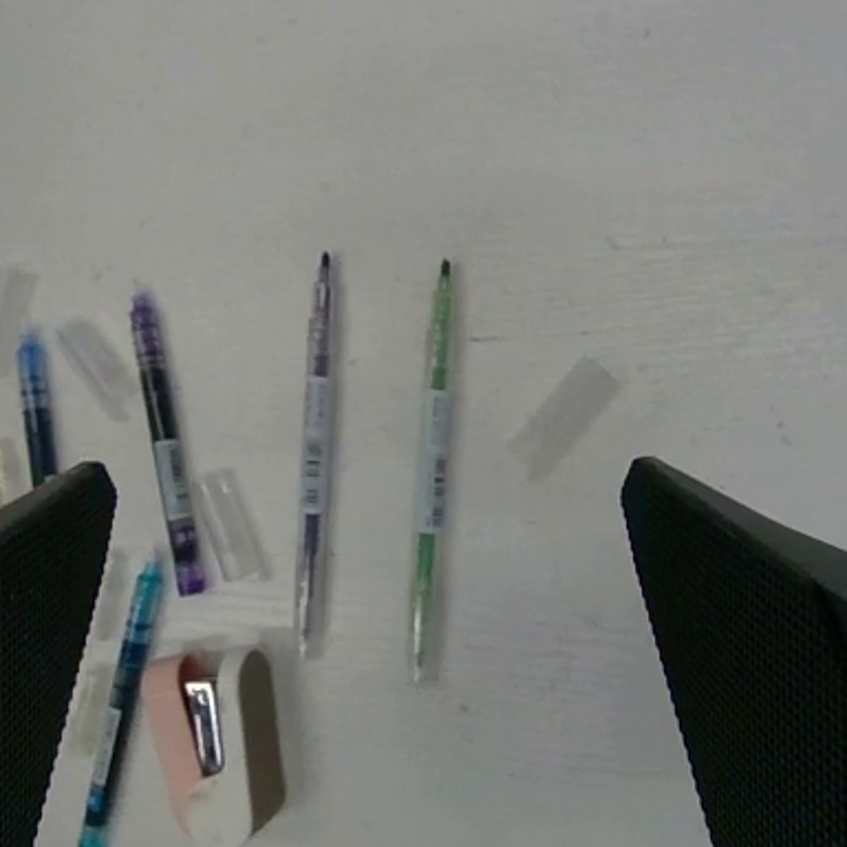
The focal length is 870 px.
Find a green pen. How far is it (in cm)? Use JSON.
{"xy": [431, 519], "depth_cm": 29.6}
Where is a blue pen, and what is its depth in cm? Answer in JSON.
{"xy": [151, 581], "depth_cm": 32.7}
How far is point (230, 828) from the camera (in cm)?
28.8
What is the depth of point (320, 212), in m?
0.319
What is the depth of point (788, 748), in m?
0.094
